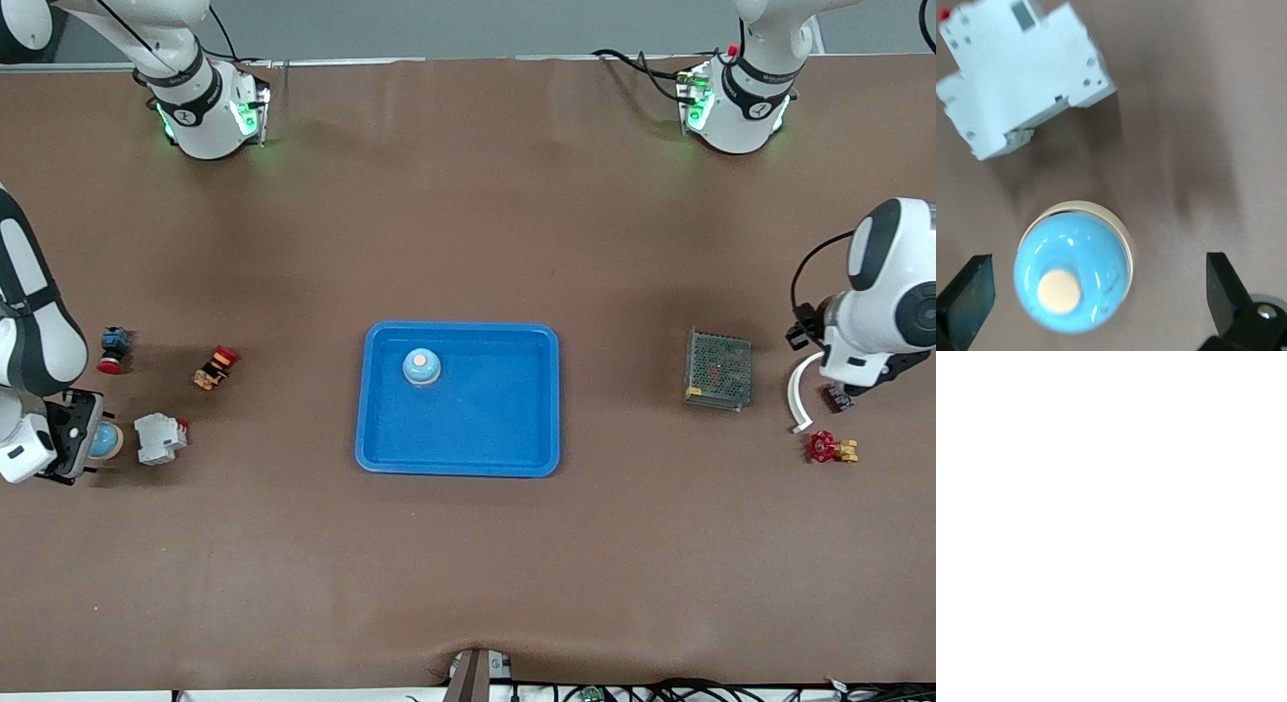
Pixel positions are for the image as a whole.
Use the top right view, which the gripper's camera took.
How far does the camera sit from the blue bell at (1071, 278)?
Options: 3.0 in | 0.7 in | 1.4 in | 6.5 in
6.5 in
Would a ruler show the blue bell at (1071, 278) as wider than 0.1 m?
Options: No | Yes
No
